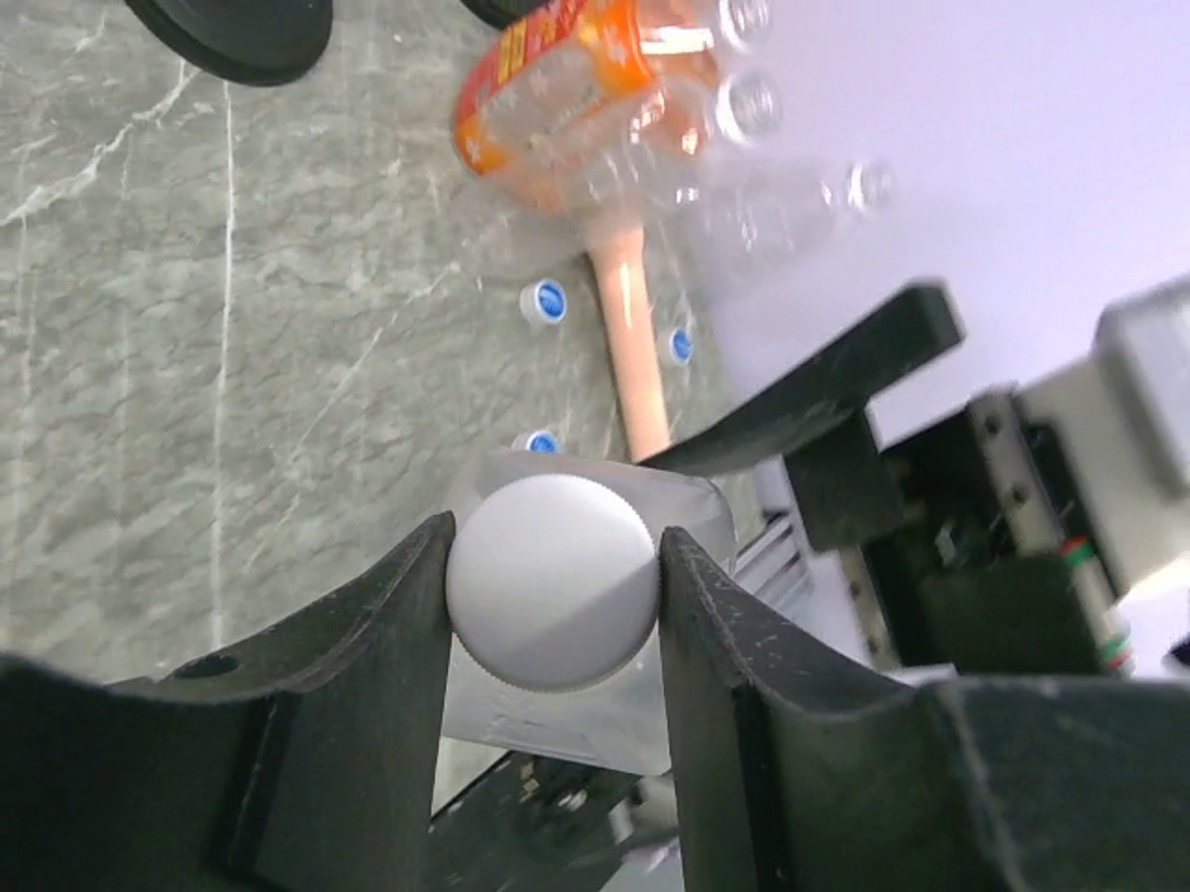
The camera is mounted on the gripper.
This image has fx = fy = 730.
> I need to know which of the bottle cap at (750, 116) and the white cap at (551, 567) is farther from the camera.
the bottle cap
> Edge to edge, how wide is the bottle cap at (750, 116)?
roughly 3.2 centimeters
